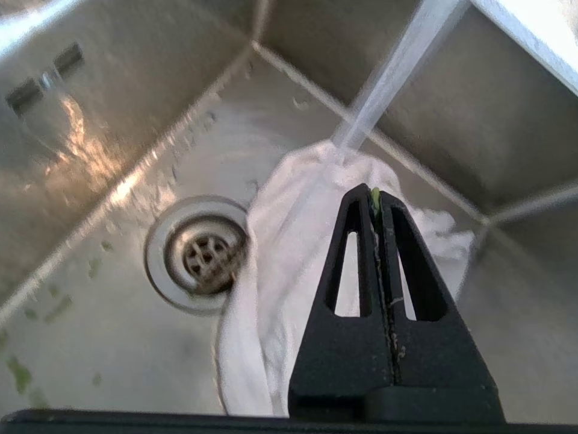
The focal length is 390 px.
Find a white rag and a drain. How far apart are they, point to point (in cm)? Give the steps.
White rag: pixel (277, 279), depth ≈ 42.9 cm
Drain: pixel (197, 237), depth ≈ 42.4 cm
Gap in the image plane ≈ 9.9 cm
Depth gap = 42.9 - 42.4 = 0.5 cm
Total distance = sqrt(gap in the image plane^2 + depth gap^2) = sqrt(9.9^2 + 0.5^2) = 9.9 cm
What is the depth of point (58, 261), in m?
0.375
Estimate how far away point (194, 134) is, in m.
0.452
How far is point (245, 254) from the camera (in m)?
0.430
